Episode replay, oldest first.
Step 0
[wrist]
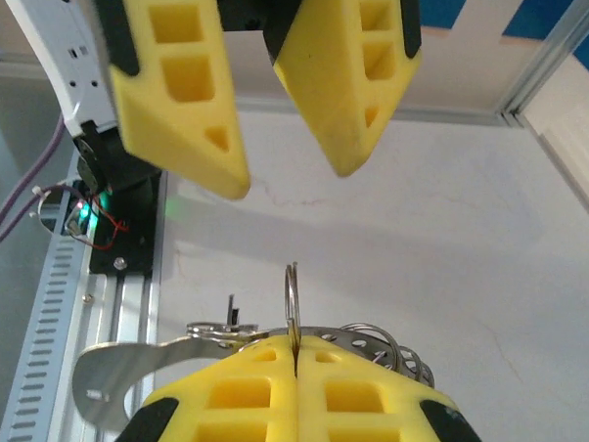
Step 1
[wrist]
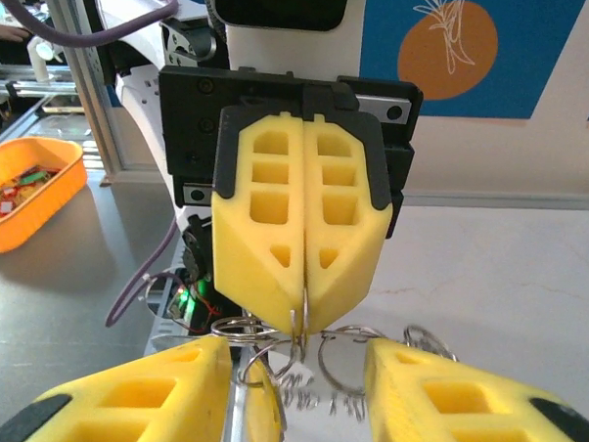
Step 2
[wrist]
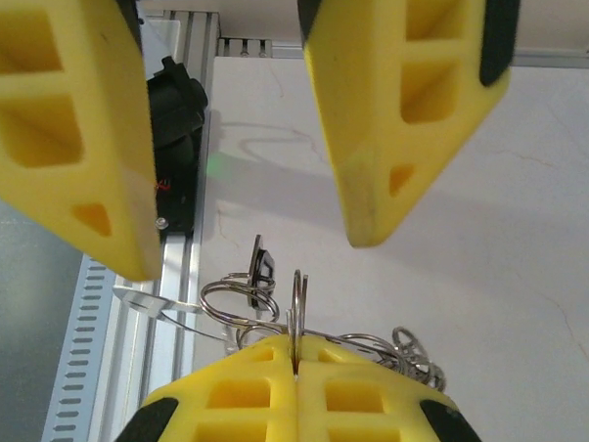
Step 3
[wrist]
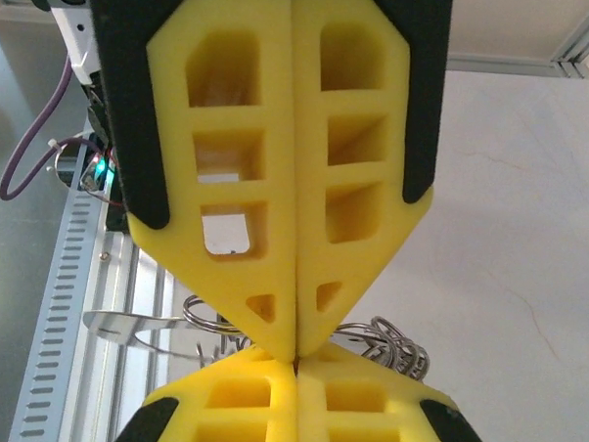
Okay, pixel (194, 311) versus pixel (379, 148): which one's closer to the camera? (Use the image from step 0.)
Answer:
It looks like pixel (194, 311) is nearer.
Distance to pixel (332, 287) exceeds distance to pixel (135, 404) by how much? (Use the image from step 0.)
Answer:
My estimate is 11.8 centimetres.
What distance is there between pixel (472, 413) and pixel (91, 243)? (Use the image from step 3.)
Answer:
Approximately 43.9 centimetres.
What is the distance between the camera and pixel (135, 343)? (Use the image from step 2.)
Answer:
38.3 centimetres or so.
